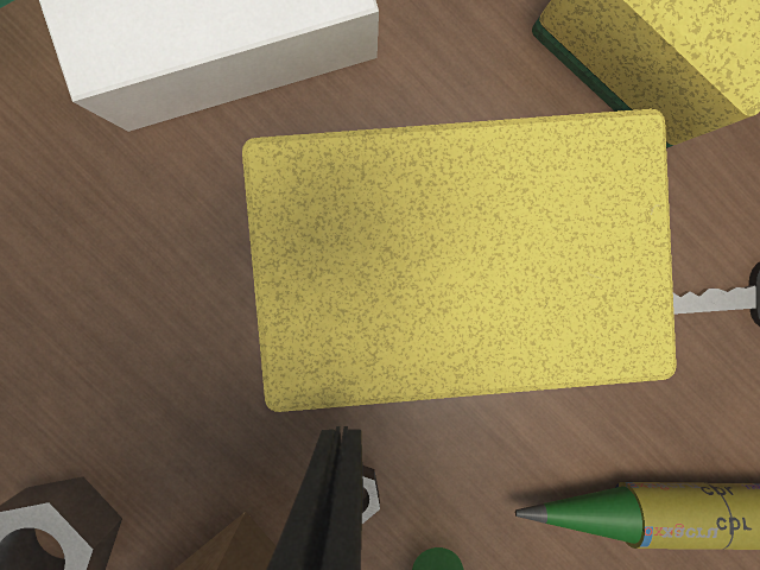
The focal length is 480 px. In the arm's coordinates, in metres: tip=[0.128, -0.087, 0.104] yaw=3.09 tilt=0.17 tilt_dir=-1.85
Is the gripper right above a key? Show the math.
Key: pixel (723, 298)
Where the gripper would land: (352, 383)
Error right in the picture ≈ 0.120 m
Error up in the picture ≈ 0.025 m
Picture right, in the arm's axes = (cos(yaw), sin(yaw)) = (cos(3.09), sin(3.09)) = (-0.999, 0.052)
Picture up, in the arm's axes = (-sin(yaw), cos(yaw)) = (-0.052, -0.999)
Move = error right · picture right + error up · picture up = 0.120 · (-0.999, 0.052) + 0.025 · (-0.052, -0.999) = (-0.121, -0.019) m
Target = tip + move = (0.128, -0.087) + (-0.121, -0.019) = (0.007, -0.106) m
Distance to move = √((-0.121)² + (-0.019)²) = 0.122 m
Lined up (within 0.02 m)? 0.122 ≥ 0.02, so no
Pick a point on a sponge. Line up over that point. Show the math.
Sponge: pixel (461, 259)
Where the gripper would land: (352, 383)
Error right in the picture ≈ 0.030 m
Error up in the picture ≈ 0.040 m
Picture right, in the arm's axes = (cos(yaw), sin(yaw)) = (cos(3.09), sin(3.09)) = (-0.999, 0.052)
Picture up, in the arm's axes = (-sin(yaw), cos(yaw)) = (-0.052, -0.999)
Move = error right · picture right + error up · picture up = 0.030 · (-0.999, 0.052) + 0.040 · (-0.052, -0.999) = (-0.032, -0.038) m
Target = tip + move = (0.128, -0.087) + (-0.032, -0.038) = (0.096, -0.125) m
Distance to move = √((-0.032)² + (-0.038)²) = 0.050 m
Already lined up (within 0.02 m)? 0.050 ≥ 0.02, so no
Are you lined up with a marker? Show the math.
Marker: pixel (662, 514)
Where the gripper would land: (352, 383)
Error right in the picture ≈ 0.091 m
Error up in the picture ≈ -0.036 m
Picture right, in the arm's axes = (cos(yaw), sin(yaw)) = (cos(3.09), sin(3.09)) = (-0.999, 0.052)
Picture up, in the arm's axes = (-sin(yaw), cos(yaw)) = (-0.052, -0.999)
Move = error right · picture right + error up · picture up = 0.091 · (-0.999, 0.052) + (-0.036) · (-0.052, -0.999) = (-0.089, 0.041) m
Target = tip + move = (0.128, -0.087) + (-0.089, 0.041) = (0.039, -0.046) m
Distance to move = √((-0.089)² + 0.041²) = 0.098 m
Lined up (within 0.02 m)? 0.098 ≥ 0.02, so no
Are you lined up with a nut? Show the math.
Nut: pixel (62, 518)
Where the gripper would land: (352, 383)
Error right in the picture ≈ -0.084 m
Error up in the picture ≈ -0.033 m
Picture right, in the arm's axes = (cos(yaw), sin(yaw)) = (cos(3.09), sin(3.09)) = (-0.999, 0.052)
Picture up, in the arm's axes = (-sin(yaw), cos(yaw)) = (-0.052, -0.999)
Move = error right · picture right + error up · picture up = -0.084 · (-0.999, 0.052) + (-0.033) · (-0.052, -0.999) = (0.086, 0.029) m
Target = tip + move = (0.128, -0.087) + (0.086, 0.029) = (0.214, -0.058) m
Distance to move = √(0.086² + 0.029²) = 0.091 m
Lined up (within 0.02 m)? 0.091 ≥ 0.02, so no
